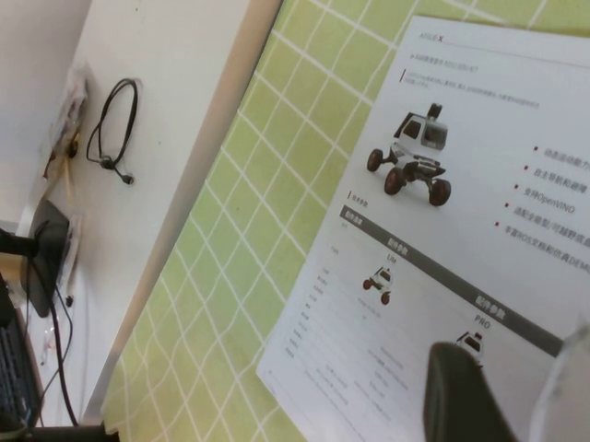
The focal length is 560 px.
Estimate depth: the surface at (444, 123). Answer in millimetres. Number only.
347
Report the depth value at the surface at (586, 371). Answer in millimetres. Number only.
108
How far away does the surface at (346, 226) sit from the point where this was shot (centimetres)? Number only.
39.8
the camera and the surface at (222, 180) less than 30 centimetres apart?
no
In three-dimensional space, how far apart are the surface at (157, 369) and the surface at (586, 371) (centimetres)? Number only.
51.1
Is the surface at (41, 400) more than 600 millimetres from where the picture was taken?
yes
